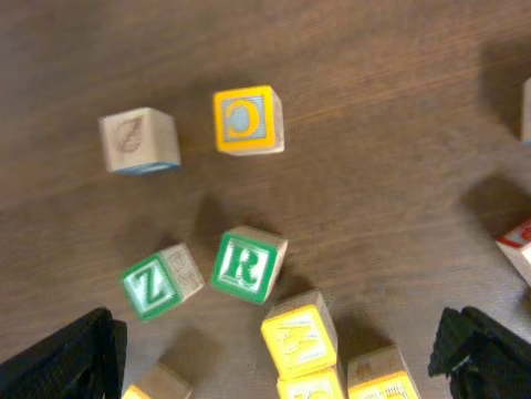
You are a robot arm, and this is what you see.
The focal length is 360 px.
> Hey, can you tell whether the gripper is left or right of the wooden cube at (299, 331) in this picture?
Left.
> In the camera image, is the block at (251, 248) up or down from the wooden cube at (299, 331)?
Up.
